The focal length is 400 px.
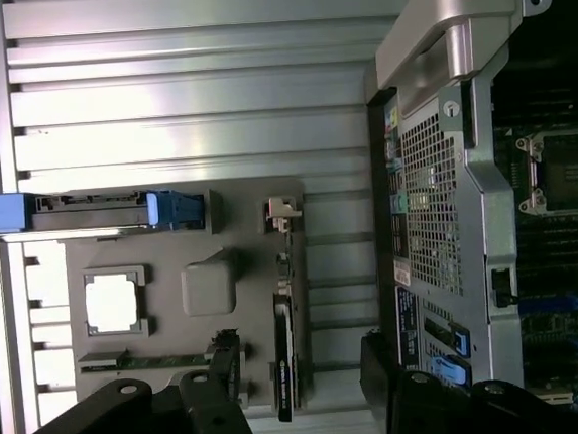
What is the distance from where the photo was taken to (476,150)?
8.60 inches

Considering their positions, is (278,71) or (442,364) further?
(278,71)

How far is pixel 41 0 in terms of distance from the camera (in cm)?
36.1

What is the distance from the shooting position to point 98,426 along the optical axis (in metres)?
0.081

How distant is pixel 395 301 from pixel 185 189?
0.706 feet

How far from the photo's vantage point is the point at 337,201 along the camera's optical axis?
1.208ft

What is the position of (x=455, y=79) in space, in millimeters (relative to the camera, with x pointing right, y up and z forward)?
(90, 74, 218)

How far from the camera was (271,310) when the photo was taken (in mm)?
362

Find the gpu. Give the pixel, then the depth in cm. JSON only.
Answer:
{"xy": [284, 355], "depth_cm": 28.7}

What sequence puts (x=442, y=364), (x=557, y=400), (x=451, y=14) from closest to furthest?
(x=451, y=14) → (x=442, y=364) → (x=557, y=400)

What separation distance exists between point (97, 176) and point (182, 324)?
0.516ft

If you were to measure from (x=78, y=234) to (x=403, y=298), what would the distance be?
268 mm

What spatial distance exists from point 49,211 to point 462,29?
0.777 feet

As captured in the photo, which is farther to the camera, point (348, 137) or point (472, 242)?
point (348, 137)

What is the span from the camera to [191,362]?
340 mm

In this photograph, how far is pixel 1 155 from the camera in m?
0.357

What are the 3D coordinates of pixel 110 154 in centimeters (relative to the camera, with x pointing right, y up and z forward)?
(-16.4, 5.7, 36.2)

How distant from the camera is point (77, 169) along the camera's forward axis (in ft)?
1.192
